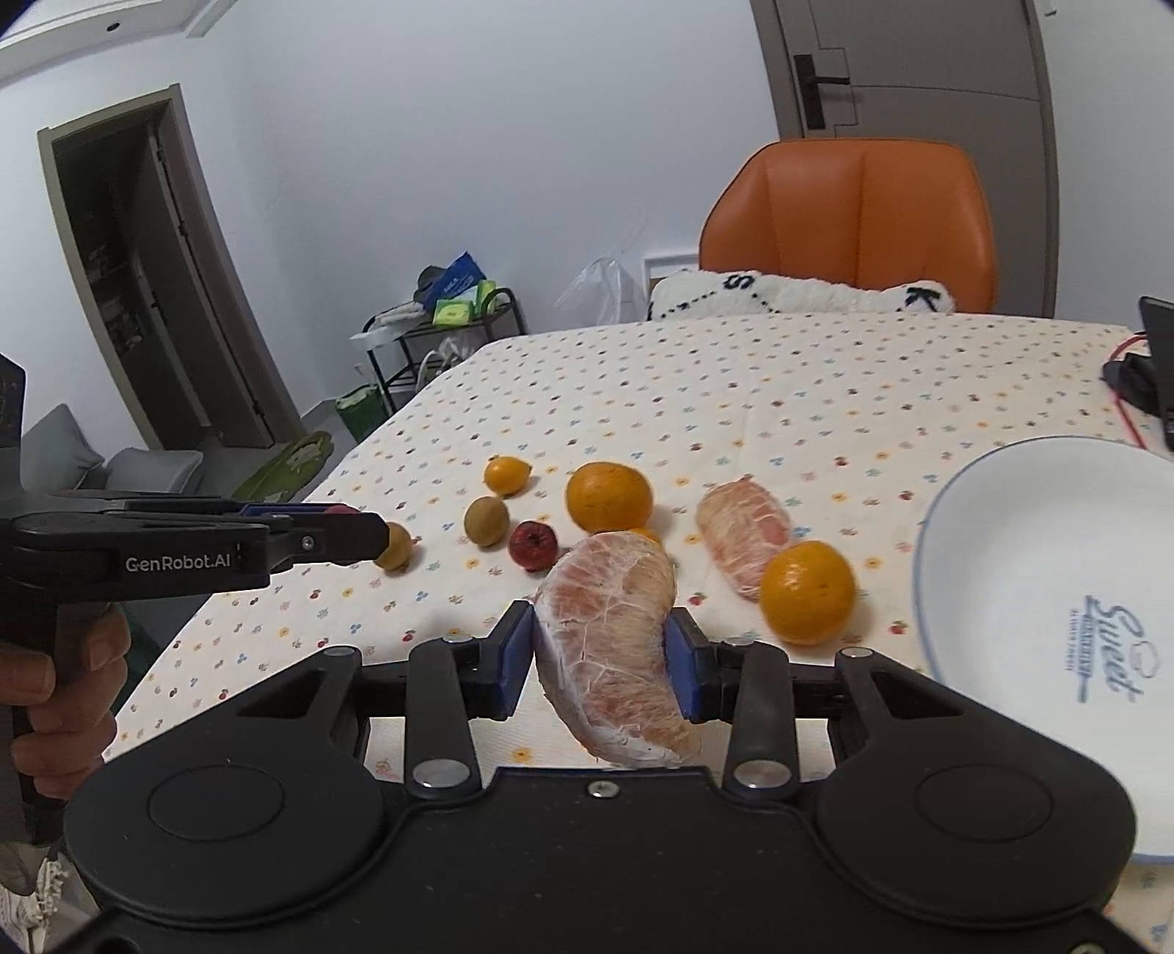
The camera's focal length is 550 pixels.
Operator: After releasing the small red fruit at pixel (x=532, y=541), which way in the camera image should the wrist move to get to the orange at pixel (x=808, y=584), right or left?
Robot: Right
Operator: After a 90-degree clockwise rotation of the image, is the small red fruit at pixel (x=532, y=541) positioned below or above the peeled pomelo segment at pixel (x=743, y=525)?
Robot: Above
